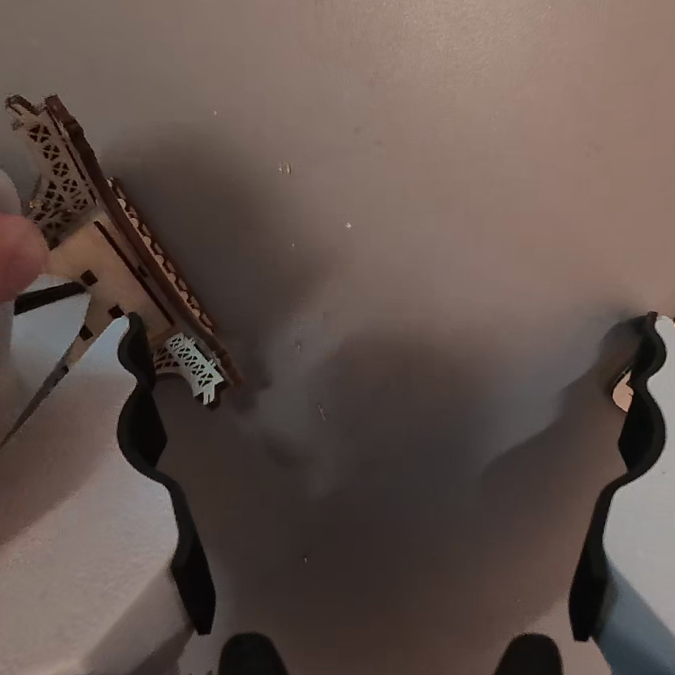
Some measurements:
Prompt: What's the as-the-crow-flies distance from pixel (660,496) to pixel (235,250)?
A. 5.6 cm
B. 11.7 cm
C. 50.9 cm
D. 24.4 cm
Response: B.

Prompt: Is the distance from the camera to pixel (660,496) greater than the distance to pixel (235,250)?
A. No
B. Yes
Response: A.

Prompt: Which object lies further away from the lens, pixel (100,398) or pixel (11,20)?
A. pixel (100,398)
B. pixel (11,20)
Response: B.

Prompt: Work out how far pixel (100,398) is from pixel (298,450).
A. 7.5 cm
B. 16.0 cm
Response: A.

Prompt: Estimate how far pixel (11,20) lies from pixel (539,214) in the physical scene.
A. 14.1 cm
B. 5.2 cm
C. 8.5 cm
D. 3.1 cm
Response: A.

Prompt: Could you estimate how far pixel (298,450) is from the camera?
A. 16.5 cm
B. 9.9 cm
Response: A.

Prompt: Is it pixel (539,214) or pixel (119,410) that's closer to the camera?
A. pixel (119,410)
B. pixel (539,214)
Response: A.

